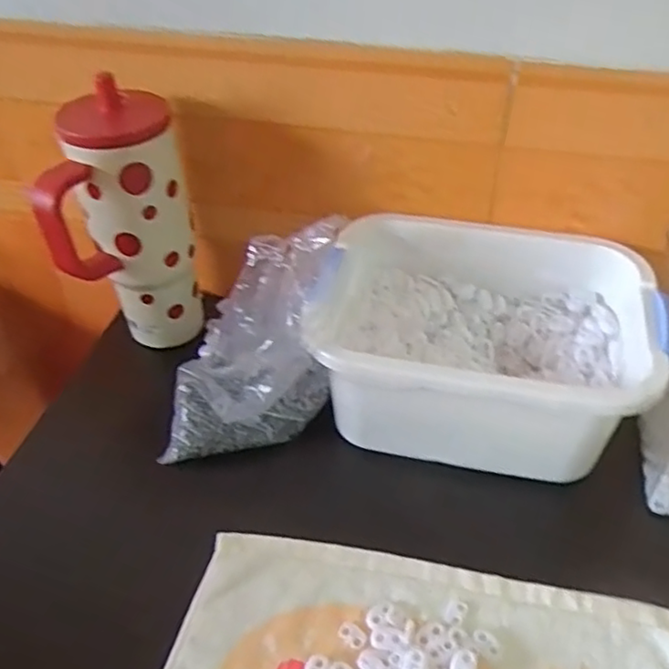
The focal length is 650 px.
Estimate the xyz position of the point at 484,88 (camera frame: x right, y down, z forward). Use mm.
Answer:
(112, -183, 490)

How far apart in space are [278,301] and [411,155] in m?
0.16

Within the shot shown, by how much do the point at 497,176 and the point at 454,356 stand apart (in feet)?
0.50

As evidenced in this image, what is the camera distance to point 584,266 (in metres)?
0.55

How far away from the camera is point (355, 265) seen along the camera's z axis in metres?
0.57

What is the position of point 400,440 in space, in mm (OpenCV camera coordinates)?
(53, 85, 512)

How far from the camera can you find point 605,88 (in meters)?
0.48

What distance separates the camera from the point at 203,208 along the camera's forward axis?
0.64 meters

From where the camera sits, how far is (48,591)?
576 mm

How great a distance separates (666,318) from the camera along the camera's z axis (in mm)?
457

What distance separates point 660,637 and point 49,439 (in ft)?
1.62

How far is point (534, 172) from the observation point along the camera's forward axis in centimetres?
52.8

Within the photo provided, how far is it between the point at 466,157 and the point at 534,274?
12.1 cm

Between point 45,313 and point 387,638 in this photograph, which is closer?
point 387,638

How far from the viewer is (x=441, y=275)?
1.940 feet

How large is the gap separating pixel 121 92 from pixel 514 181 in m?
0.32

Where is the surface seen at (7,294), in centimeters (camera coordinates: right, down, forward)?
(-38.9, -4.6, 79.1)

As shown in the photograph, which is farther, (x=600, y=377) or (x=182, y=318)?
(x=182, y=318)

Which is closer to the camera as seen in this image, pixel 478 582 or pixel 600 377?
pixel 478 582

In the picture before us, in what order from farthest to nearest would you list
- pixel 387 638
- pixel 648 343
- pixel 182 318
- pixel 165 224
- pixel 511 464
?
pixel 182 318
pixel 165 224
pixel 511 464
pixel 648 343
pixel 387 638

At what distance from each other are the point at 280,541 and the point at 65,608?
0.27 m

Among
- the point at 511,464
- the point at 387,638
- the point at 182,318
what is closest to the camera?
the point at 387,638

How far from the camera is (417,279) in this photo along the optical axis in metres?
0.58
